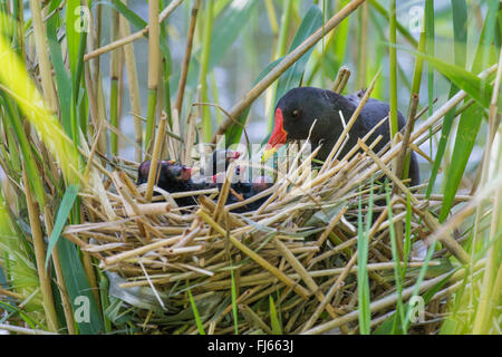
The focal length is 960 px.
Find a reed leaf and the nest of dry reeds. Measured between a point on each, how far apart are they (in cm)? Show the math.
Reed leaf: at (288, 75), depth ≈ 93.7 cm
Nest of dry reeds: at (257, 245), depth ≈ 70.1 cm
Offset across the image ≈ 15.3 cm
Depth offset = 93.7 - 70.1 = 23.6 cm
Straight-line distance = √(offset across the image² + depth offset²) = √(15.3² + 23.6²) = 28.1 cm
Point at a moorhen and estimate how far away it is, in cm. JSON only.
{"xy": [330, 122], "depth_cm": 96.5}
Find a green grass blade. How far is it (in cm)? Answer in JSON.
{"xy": [363, 272], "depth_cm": 63.3}
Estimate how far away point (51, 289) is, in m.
0.736
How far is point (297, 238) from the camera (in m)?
0.705
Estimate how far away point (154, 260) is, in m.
0.694
